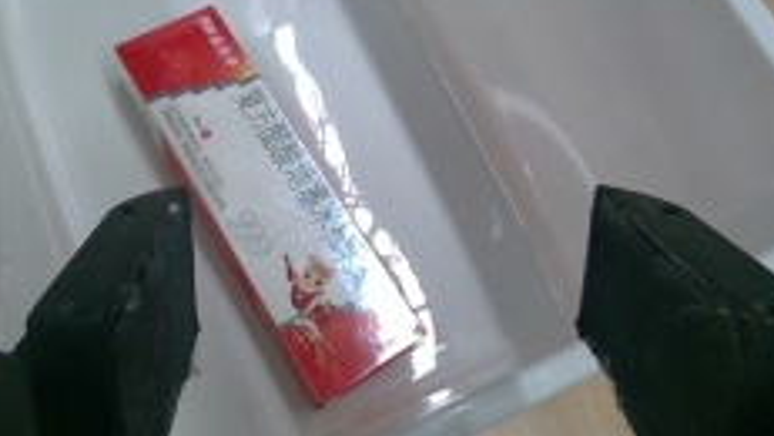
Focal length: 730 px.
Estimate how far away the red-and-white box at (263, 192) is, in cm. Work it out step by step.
Real size ≈ 13.9 cm
Edges: (165, 28), (370, 371)
Size in pixels = √((370 − 165)² + (371 − 28)²) = 400 px
Distance = focal length × real size ÷ size in pixels = 730 × 13.9 ÷ 400 = 25.4 cm
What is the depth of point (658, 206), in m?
0.094
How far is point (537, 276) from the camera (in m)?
0.266
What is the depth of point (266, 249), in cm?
23.5
